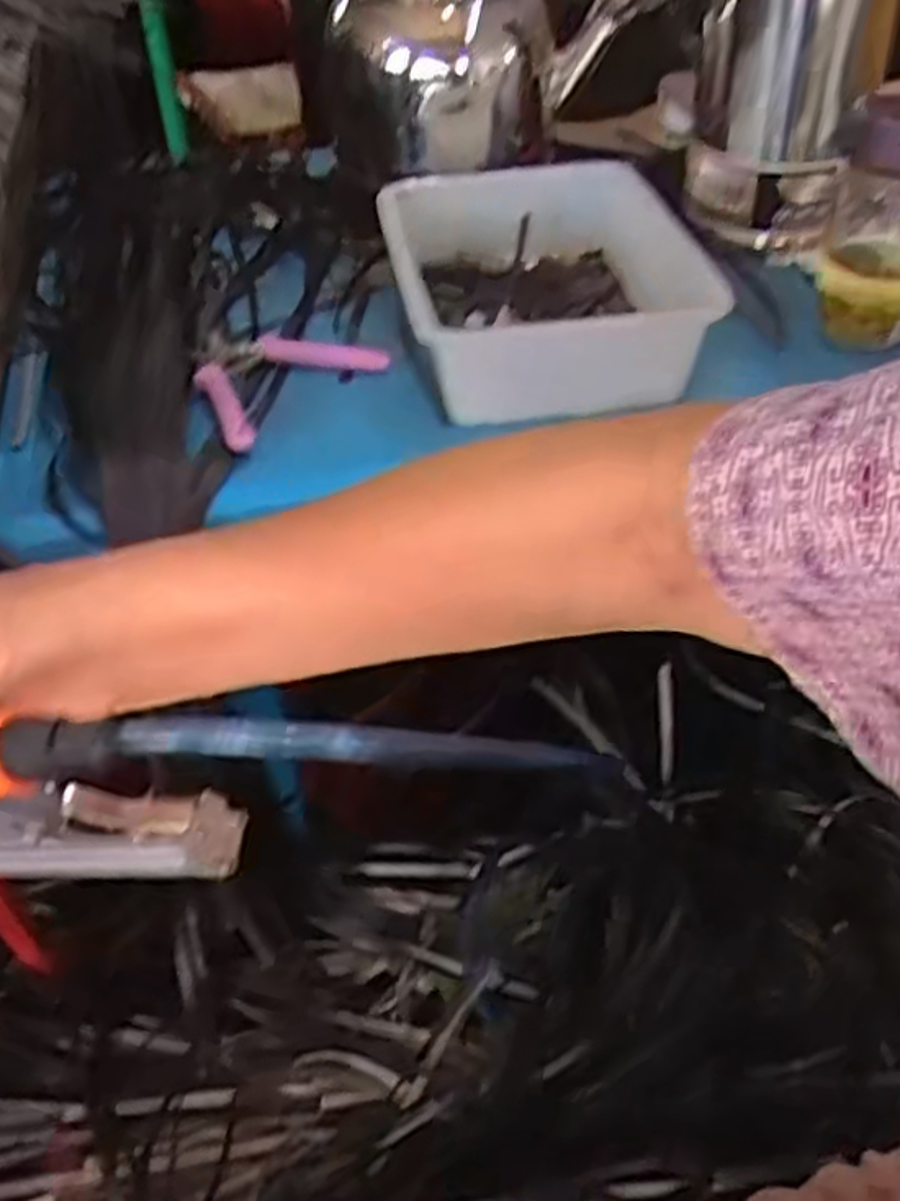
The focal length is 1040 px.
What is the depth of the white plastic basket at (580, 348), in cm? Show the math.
Opposite edges: (398, 292), (731, 292)
Real size ≈ 24.5 cm
Size in pixels = 731 − 398 = 333 px
Depth = focal length × real size / size in pixels = 1040 × 24.5 / 333 = 76.5 cm
